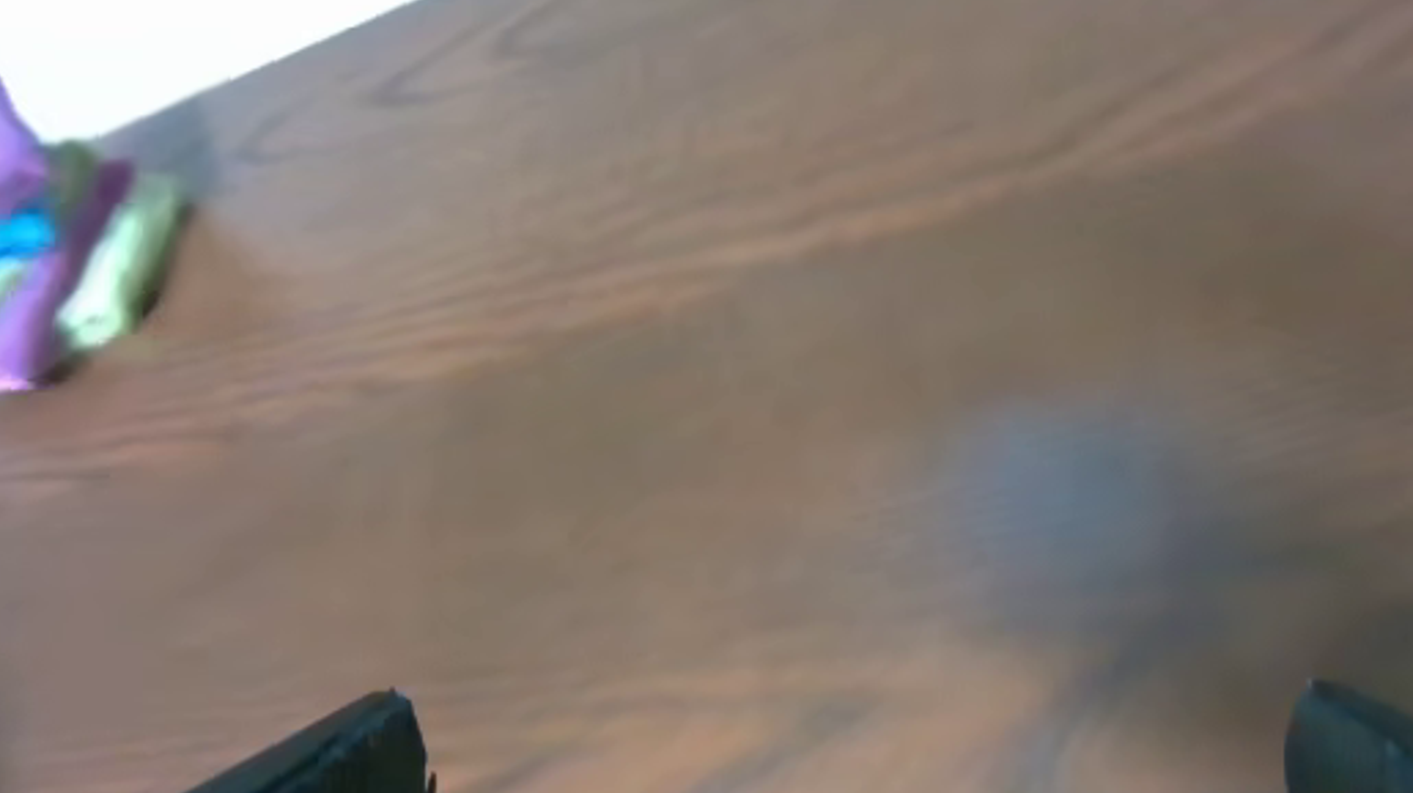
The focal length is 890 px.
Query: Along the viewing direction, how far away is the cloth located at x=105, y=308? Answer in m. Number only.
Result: 0.501
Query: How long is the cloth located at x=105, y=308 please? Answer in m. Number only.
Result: 0.120
